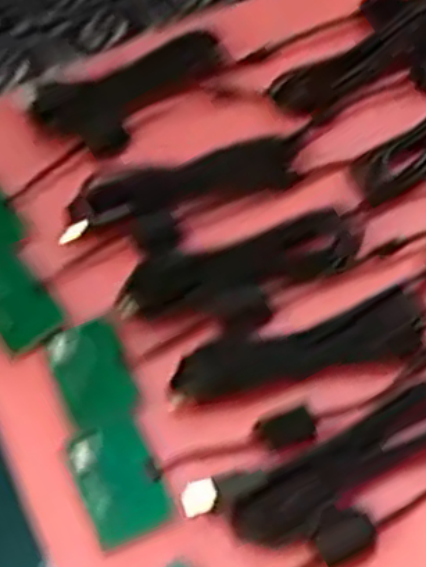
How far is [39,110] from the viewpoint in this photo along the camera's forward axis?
24.05 inches

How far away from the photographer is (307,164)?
594 mm

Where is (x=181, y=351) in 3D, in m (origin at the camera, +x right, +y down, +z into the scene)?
(-0.018, 0.039, 0.523)

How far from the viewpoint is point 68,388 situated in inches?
20.37

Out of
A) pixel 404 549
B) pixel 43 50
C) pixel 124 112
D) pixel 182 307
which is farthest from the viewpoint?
pixel 43 50

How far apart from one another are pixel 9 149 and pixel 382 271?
262 mm

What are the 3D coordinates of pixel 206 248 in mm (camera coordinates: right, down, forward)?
(-4, -21, 562)

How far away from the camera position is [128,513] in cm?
48.9

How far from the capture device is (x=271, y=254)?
55.6 cm

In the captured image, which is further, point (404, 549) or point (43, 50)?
point (43, 50)

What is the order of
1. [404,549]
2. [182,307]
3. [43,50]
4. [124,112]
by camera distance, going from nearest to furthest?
[404,549]
[182,307]
[124,112]
[43,50]

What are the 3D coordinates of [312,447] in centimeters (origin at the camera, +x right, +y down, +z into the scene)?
(5.3, 8.7, 47.9)

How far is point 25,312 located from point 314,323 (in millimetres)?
178

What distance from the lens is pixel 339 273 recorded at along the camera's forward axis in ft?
1.79

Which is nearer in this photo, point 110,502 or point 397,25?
point 110,502

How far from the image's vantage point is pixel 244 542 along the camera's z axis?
45.7cm

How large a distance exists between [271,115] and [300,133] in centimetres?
3.2

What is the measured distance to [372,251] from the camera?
1.797 feet

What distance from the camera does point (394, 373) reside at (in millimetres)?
500

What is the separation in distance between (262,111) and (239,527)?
296mm

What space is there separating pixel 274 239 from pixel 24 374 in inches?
6.67

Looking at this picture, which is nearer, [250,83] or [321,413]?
[321,413]

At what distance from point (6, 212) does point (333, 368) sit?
0.23 meters
